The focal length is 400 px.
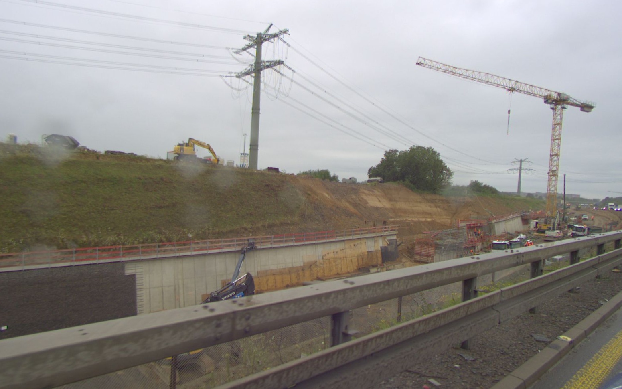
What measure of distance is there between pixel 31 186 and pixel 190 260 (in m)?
18.3

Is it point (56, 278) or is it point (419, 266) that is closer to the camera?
point (56, 278)

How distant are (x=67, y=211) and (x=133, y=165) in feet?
44.3

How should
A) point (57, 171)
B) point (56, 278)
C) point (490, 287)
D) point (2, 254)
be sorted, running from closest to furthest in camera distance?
1. point (490, 287)
2. point (2, 254)
3. point (56, 278)
4. point (57, 171)

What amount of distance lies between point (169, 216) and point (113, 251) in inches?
435

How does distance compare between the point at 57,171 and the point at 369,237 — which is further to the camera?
the point at 369,237

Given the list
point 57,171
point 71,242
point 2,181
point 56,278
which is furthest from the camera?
point 57,171

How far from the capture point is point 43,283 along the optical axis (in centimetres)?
3113

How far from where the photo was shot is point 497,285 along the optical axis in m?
23.9

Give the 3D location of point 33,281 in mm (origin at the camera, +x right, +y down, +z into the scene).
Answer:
(-22586, 6806, 30706)

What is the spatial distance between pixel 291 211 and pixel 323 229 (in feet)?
17.4

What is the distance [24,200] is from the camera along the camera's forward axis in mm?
37732

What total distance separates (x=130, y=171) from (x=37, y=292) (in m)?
21.8

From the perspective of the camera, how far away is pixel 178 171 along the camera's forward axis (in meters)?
54.9

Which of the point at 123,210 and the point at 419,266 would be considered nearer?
the point at 123,210

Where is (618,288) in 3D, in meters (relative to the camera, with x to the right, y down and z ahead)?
(5.19, 1.54, 7.14)

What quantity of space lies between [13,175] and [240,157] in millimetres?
37960

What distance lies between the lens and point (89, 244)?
3663cm

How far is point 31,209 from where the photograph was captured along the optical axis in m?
37.1

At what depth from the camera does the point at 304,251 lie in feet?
170

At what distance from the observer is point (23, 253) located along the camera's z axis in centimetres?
3025

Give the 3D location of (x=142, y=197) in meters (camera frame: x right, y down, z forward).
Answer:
(-20.19, 0.38, 46.30)

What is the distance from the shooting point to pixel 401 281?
5249cm
